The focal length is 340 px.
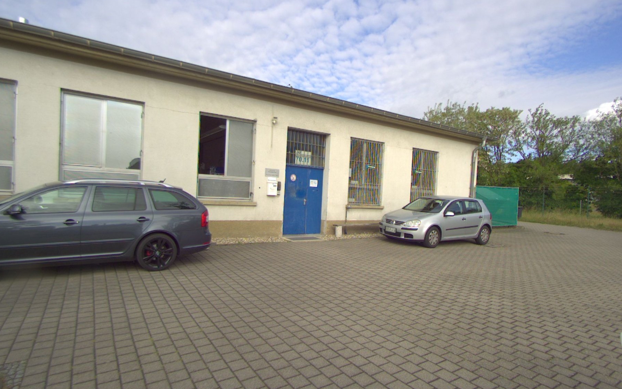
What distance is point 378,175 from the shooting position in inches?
495

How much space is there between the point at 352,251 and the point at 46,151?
698cm

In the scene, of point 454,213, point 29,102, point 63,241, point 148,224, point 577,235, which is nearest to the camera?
point 63,241

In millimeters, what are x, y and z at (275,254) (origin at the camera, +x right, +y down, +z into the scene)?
(-770, 1260, 7391)

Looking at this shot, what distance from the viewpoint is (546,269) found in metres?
7.09

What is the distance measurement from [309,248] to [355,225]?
13.1ft

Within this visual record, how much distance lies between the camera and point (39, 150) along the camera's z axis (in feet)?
23.0

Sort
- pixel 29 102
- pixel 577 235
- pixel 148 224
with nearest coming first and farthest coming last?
pixel 148 224 → pixel 29 102 → pixel 577 235

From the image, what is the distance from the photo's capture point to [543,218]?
21670 millimetres

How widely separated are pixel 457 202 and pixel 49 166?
10828 mm

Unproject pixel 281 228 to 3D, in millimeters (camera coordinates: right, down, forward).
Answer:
(-924, 1024, 10652)

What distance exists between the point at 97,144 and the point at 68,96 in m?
1.08

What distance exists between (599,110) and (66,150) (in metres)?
43.9

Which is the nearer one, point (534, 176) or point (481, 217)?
point (481, 217)

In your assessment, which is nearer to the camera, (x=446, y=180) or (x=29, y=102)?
(x=29, y=102)

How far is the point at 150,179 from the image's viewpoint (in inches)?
270

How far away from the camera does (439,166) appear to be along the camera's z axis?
14.4m

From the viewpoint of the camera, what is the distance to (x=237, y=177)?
9.60 m

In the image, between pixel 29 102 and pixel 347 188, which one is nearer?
pixel 29 102

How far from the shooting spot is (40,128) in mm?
7020

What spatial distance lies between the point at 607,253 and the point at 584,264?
309cm

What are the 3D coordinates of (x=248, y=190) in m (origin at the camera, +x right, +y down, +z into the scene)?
(-1.79, -0.11, 9.68)

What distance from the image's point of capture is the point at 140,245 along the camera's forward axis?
5.68 m
